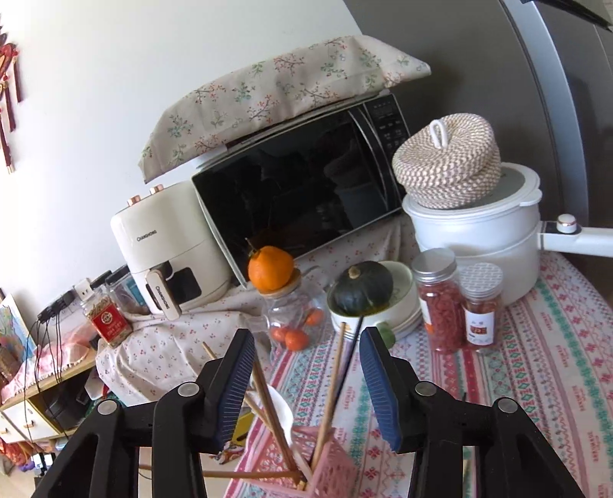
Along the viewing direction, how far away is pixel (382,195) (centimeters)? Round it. The camera is 58 cm from pixel (382,195).
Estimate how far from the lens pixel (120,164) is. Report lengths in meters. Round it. The depth is 0.73 m.
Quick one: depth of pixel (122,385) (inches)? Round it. I'd estimate 22 in.
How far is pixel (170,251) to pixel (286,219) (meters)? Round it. My estimate is 0.27 m.
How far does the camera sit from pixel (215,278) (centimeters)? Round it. Roughly 64 cm.
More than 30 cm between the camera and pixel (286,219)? yes
